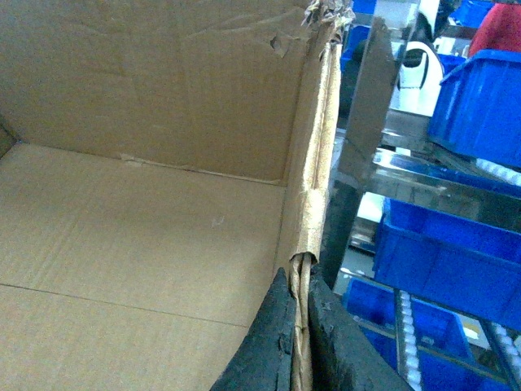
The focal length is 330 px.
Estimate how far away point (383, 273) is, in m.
0.855
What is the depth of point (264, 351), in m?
0.066
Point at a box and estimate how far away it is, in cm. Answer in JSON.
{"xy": [164, 177], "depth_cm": 33.1}
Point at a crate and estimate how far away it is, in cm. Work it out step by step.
Location: (476, 117)
Endpoints: (474, 56), (474, 156)
Size in pixels = 156 - 56 = 100 px
Actual size ≈ 17.7 cm
Distance = focal length × actual size / size in pixels = 330 × 17.7 / 100 = 58.4 cm
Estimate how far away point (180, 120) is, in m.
0.281
